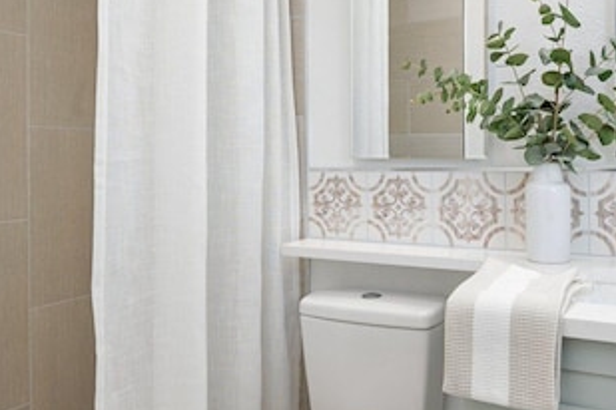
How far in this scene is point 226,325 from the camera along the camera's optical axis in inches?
65.4

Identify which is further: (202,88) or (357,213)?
(357,213)

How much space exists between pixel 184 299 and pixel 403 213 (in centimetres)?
65

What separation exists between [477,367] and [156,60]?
94 centimetres

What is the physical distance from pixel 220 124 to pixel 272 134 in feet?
0.62

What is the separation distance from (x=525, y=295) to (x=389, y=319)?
0.49 meters

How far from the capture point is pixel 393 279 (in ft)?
5.60

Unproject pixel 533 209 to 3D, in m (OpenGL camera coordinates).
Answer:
(0.52, -0.01, -1.32)

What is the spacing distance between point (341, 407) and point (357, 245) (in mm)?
424

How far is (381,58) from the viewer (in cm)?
171

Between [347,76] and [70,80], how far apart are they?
1109 millimetres

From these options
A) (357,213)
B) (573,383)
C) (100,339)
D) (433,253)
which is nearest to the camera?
(573,383)

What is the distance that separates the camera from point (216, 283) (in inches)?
65.7

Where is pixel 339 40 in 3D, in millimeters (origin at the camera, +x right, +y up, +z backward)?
(104, 508, -1816)

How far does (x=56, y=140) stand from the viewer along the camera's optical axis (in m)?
2.28

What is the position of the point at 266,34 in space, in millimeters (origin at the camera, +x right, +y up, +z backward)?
(-114, 498, -1740)

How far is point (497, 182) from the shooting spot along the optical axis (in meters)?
1.55

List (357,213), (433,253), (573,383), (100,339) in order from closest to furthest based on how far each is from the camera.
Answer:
(573,383)
(100,339)
(433,253)
(357,213)

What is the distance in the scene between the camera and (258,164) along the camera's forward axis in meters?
1.67

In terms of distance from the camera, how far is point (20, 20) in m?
2.12

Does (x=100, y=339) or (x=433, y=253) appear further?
(x=433, y=253)

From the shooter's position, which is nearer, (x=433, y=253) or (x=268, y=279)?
(x=433, y=253)

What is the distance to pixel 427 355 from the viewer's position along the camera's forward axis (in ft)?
4.68
